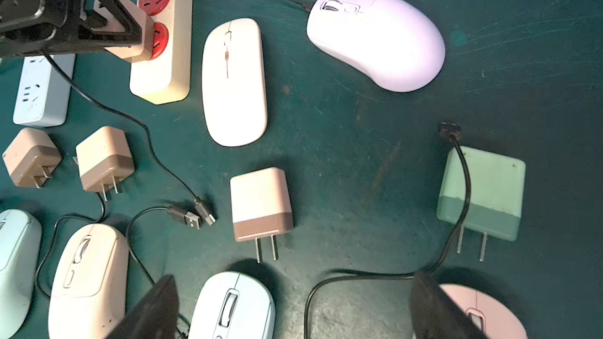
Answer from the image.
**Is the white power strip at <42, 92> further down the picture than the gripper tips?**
No.

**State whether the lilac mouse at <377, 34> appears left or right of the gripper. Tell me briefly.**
That's right.

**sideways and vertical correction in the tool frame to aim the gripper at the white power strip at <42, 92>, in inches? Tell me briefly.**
You'd move 10.3 inches left and 1.1 inches down.

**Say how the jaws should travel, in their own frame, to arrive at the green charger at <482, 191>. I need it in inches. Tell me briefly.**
Go 4.7 inches right, 1.2 inches down and 3.6 inches forward.

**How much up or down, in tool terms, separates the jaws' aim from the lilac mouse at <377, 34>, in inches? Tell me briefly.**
I'd say 1.7 inches up.

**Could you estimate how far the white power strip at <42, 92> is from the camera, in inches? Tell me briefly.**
About 12.9 inches.

